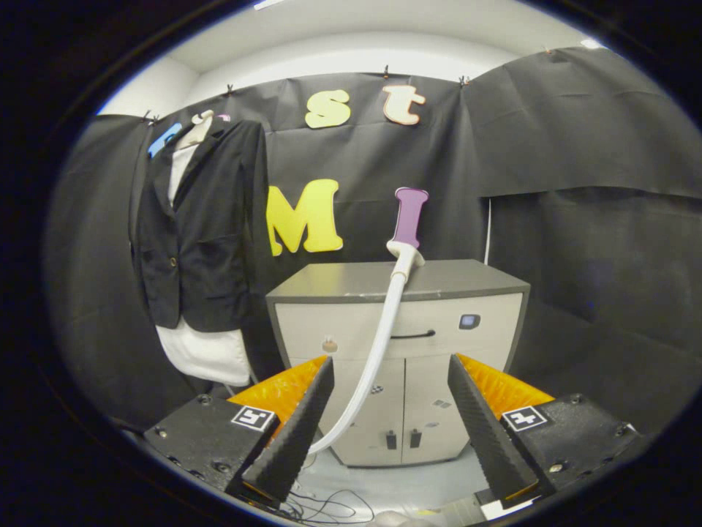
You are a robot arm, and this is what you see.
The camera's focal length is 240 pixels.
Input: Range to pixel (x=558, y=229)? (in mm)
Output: 489mm
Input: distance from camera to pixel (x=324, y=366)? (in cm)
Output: 12.9cm
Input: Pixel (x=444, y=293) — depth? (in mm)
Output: 393mm
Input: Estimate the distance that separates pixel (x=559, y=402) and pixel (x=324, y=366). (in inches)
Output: 5.0in
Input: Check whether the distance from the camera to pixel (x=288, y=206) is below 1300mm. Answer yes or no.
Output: yes
